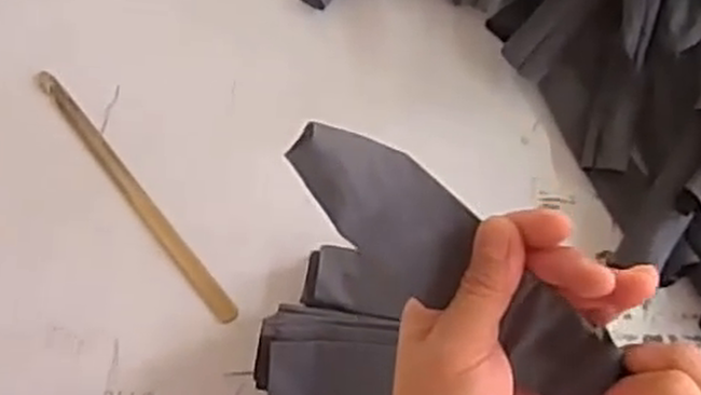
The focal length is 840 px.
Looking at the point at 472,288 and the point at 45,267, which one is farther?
the point at 45,267

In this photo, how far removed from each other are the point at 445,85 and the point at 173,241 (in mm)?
250

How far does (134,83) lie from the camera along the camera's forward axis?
70.1 centimetres

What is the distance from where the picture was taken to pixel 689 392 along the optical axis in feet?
1.024

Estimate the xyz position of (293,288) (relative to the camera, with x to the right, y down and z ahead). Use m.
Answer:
(-0.041, 0.066, 0.608)

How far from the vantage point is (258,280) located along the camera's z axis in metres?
0.613

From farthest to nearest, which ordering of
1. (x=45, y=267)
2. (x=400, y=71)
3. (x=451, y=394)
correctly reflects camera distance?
(x=400, y=71)
(x=45, y=267)
(x=451, y=394)

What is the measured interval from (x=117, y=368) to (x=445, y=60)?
35.1cm

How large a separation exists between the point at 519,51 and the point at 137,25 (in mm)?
333

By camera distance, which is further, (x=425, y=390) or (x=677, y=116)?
(x=677, y=116)

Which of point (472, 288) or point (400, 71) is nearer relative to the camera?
point (472, 288)

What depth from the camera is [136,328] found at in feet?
1.964

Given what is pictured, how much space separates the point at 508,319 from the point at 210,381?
29.0 centimetres

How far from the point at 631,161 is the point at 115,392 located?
419mm

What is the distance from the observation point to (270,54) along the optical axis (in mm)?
708

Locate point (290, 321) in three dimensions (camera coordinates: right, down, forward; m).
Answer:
(-0.038, 0.079, 0.535)

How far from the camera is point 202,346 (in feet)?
1.944

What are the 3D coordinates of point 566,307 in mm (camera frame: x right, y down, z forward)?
(90, 45, 350)

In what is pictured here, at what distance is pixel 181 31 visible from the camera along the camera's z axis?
73.3cm

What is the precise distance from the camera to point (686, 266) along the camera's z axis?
1.983 feet

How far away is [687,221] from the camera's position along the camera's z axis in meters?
0.609

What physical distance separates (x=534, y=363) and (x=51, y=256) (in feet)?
1.340

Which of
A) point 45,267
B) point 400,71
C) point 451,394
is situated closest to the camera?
point 451,394
